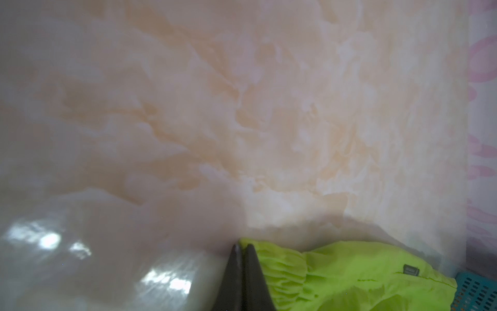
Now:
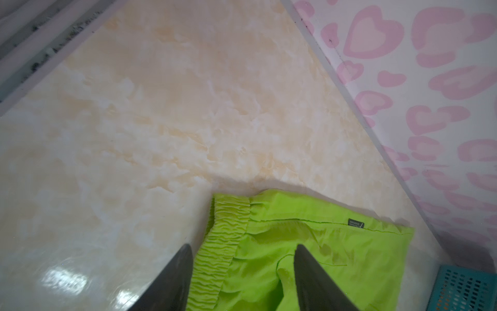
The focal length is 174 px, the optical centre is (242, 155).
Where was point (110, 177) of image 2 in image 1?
out of view
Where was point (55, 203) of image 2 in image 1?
out of view
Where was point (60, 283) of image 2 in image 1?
out of view
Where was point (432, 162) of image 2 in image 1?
out of view
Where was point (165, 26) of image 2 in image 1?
out of view
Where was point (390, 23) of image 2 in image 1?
out of view
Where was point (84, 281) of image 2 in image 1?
out of view
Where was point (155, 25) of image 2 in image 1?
out of view
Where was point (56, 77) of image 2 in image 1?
out of view
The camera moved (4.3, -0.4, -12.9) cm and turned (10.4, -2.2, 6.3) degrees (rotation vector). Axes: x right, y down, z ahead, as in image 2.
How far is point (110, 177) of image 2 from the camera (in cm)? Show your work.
Match in image 1: out of view, so can't triangulate
Depth by eye ≈ 17.3 cm
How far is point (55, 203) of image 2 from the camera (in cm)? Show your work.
Match in image 1: out of view, so can't triangulate
Depth by eye ≈ 15.6 cm
